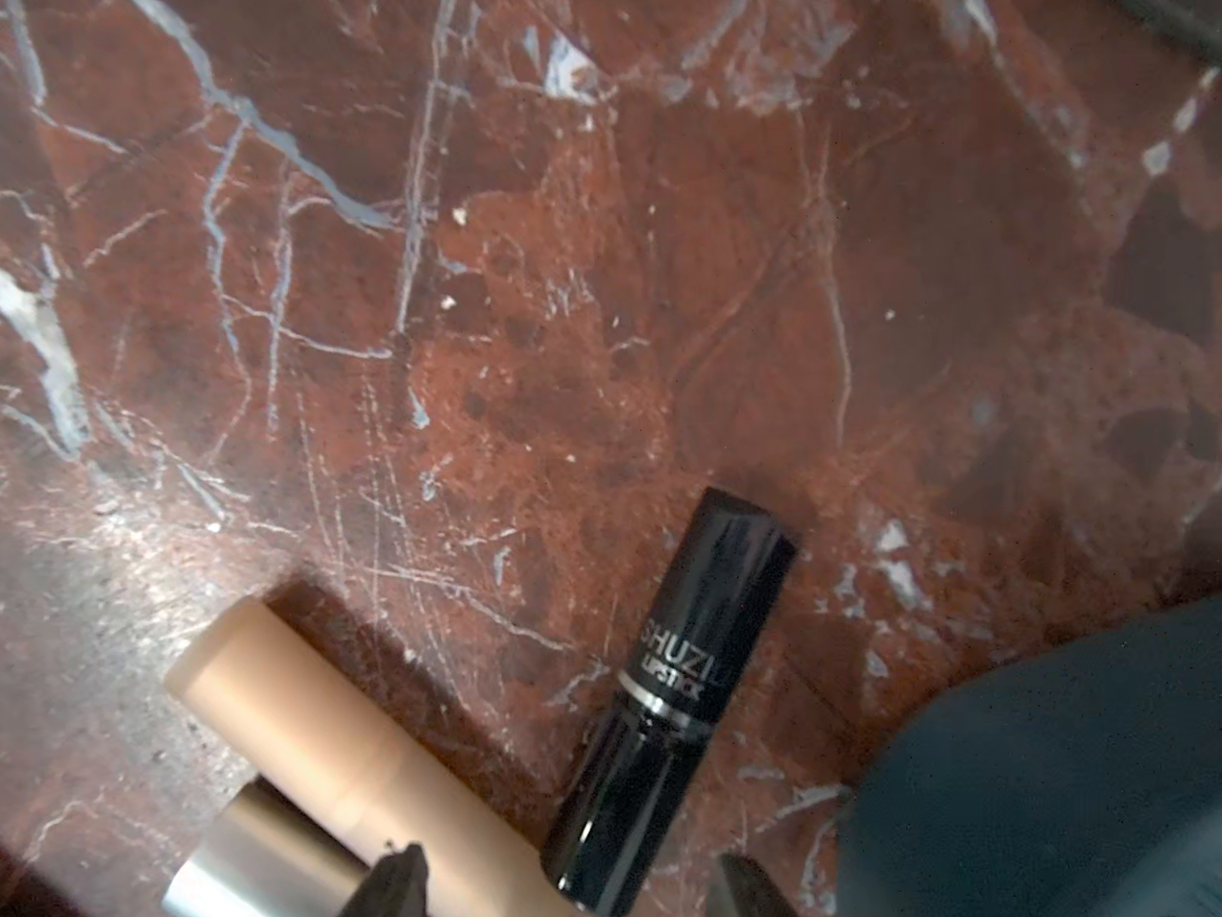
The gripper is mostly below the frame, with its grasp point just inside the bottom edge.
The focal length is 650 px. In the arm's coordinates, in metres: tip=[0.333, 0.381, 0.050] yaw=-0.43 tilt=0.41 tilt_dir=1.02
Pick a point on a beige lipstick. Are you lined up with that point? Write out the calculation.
Beige lipstick: at (358, 781)
Going straight down, the gripper lands at: (555, 762)
Gap right in the image ≈ -0.036 m
Gap up in the image ≈ 0.003 m
Image right, in the arm's axes = (cos(yaw), sin(yaw)) = (cos(-0.43), sin(-0.43)) = (0.909, -0.417)
Image up, in the arm's axes = (-sin(yaw), cos(yaw)) = (0.417, 0.909)
Move = gap right × image right + gap up × image up = -0.036 × (0.909, -0.417) + 0.003 × (0.417, 0.909) = (-0.031, 0.018) m
Goal = tip + move = (0.333, 0.381) + (-0.031, 0.018) = (0.302, 0.399) m
Length of the move = √((-0.031)² + 0.018²) = 0.036 m
Lined up (within 0.02 m)? 0.036 ≥ 0.02, so no
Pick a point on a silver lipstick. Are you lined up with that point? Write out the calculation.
Silver lipstick: at (260, 891)
Going straight down, the gripper lands at: (555, 762)
Gap right in the image ≈ -0.053 m
Gap up in the image ≈ -0.014 m
Image right, in the arm's axes = (cos(yaw), sin(yaw)) = (cos(-0.43), sin(-0.43)) = (0.909, -0.417)
Image up, in the arm's axes = (-sin(yaw), cos(yaw)) = (0.417, 0.909)
Move = gap right × image right + gap up × image up = -0.053 × (0.909, -0.417) + (-0.014) × (0.417, 0.909) = (-0.054, 0.009) m
Goal = tip + move = (0.333, 0.381) + (-0.054, 0.009) = (0.279, 0.390) m
Length of the move = √((-0.054)² + 0.009²) = 0.055 m
Lined up (within 0.02 m)? 0.055 ≥ 0.02, so no
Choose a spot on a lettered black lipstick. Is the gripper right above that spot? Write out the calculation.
Lettered black lipstick: at (669, 701)
Going straight down, the gripper lands at: (555, 762)
Gap right in the image ≈ 0.020 m
Gap up in the image ≈ 0.018 m
Image right, in the arm's axes = (cos(yaw), sin(yaw)) = (cos(-0.43), sin(-0.43)) = (0.909, -0.417)
Image up, in the arm's axes = (-sin(yaw), cos(yaw)) = (0.417, 0.909)
Move = gap right × image right + gap up × image up = 0.020 × (0.909, -0.417) + 0.018 × (0.417, 0.909) = (0.026, 0.008) m
Goal = tip + move = (0.333, 0.381) + (0.026, 0.008) = (0.359, 0.389) m
Length of the move = √(0.026² + 0.008²) = 0.027 m
Lined up (within 0.02 m)? 0.027 ≥ 0.02, so no
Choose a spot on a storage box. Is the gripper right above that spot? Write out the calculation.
Storage box: at (1057, 781)
Going straight down, the gripper lands at: (555, 762)
Gap right in the image ≈ 0.071 m
Gap up in the image ≈ 0.016 m (measured in the arm's xy plane; from this camera angle, the point appears below the landing spot)
Image right, in the arm's axes = (cos(yaw), sin(yaw)) = (cos(-0.43), sin(-0.43)) = (0.909, -0.417)
Image up, in the arm's axes = (-sin(yaw), cos(yaw)) = (0.417, 0.909)
Move = gap right × image right + gap up × image up = 0.071 × (0.909, -0.417) + 0.016 × (0.417, 0.909) = (0.071, -0.015) m
Goal = tip + move = (0.333, 0.381) + (0.071, -0.015) = (0.404, 0.366) m
Length of the move = √(0.071² + (-0.015)²) = 0.073 m
Lined up (within 0.02 m)? 0.073 ≥ 0.02, so no
